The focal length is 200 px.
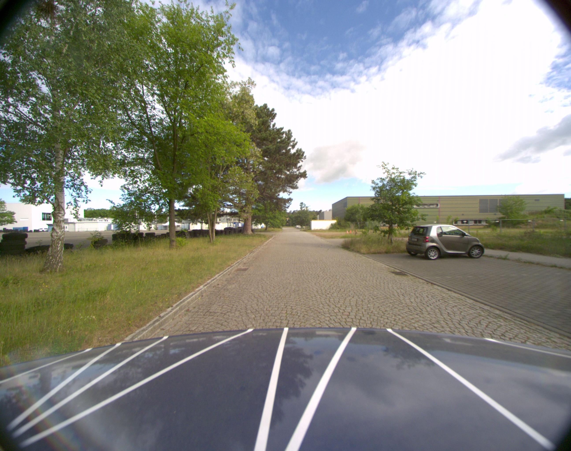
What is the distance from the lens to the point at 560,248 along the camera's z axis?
8.92m

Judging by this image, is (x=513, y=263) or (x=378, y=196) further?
(x=378, y=196)

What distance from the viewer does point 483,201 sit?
63021 millimetres

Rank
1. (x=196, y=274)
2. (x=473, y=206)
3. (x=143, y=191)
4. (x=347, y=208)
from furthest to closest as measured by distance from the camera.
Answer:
(x=473, y=206)
(x=347, y=208)
(x=143, y=191)
(x=196, y=274)

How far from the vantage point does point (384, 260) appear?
32.4 ft

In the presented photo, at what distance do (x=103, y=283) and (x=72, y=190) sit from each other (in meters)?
5.22

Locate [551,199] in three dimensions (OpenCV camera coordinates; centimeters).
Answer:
(8293, -886, 6270)

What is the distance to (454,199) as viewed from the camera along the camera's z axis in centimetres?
6313

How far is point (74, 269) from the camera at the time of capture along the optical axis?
603 cm

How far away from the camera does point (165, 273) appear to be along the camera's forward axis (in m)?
5.98

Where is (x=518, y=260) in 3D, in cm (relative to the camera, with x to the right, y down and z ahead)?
(992, 138, 856)

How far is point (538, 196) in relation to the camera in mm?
62745

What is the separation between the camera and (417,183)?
1200 cm

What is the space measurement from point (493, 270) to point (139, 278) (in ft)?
37.7

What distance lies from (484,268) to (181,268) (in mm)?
10985

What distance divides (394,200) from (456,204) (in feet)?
228

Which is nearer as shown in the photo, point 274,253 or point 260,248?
point 274,253

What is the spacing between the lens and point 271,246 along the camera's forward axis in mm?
16448

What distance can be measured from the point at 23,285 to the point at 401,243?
16240 millimetres

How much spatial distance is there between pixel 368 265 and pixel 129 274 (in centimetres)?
857

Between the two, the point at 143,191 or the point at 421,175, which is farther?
the point at 421,175

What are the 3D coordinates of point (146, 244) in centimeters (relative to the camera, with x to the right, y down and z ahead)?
(-905, 108, 1291)

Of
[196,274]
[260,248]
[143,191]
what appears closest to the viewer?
[196,274]
